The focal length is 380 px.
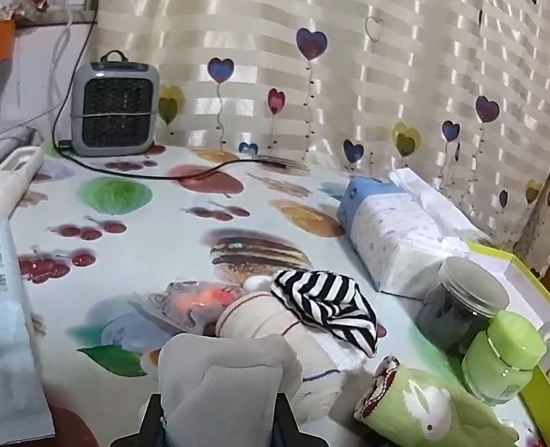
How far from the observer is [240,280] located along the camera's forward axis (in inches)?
12.01

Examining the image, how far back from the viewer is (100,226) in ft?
1.086

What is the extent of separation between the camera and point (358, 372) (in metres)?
0.247

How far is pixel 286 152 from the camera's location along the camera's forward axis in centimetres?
76.0

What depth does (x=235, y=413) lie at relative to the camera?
8.6 centimetres

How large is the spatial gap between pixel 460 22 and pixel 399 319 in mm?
680

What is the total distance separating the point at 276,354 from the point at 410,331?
0.233 m

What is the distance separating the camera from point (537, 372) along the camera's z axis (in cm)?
25.3

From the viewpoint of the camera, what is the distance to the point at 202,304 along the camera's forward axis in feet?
0.742

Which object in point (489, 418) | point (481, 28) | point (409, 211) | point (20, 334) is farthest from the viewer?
point (481, 28)

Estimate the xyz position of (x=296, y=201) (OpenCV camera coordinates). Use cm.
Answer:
(2.8, -2.8, 48.4)

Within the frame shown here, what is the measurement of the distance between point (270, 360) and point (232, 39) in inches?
24.90

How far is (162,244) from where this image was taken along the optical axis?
0.327 m

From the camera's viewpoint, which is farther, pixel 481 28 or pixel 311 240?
pixel 481 28

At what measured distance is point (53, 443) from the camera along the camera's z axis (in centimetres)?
14.4

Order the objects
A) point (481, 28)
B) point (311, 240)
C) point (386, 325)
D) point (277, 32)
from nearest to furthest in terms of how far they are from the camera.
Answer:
point (386, 325) → point (311, 240) → point (277, 32) → point (481, 28)

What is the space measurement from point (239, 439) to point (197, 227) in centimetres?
29.3

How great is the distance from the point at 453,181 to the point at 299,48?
0.487m

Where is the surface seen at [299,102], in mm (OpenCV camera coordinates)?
(54, -240, 735)

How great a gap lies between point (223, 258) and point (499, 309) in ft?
0.783

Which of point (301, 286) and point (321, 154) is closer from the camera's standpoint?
point (301, 286)

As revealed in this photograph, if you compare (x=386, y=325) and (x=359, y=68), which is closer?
(x=386, y=325)

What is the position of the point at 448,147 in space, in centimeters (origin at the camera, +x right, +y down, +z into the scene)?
(38.5, -18.4, 78.4)
